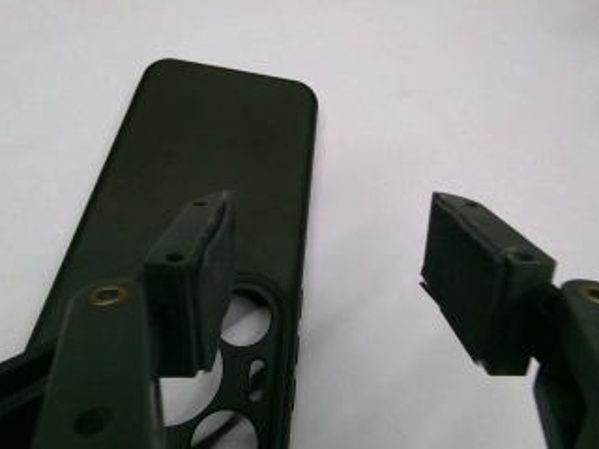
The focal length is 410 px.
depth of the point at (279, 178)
roughly 15.9 centimeters
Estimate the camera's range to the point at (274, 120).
roughly 17.3 centimeters
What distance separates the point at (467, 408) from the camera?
roughly 13.6 centimeters
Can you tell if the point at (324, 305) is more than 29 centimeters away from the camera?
no
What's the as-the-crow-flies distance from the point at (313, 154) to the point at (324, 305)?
roughly 6.4 centimeters
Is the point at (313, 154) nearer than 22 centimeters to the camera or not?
yes
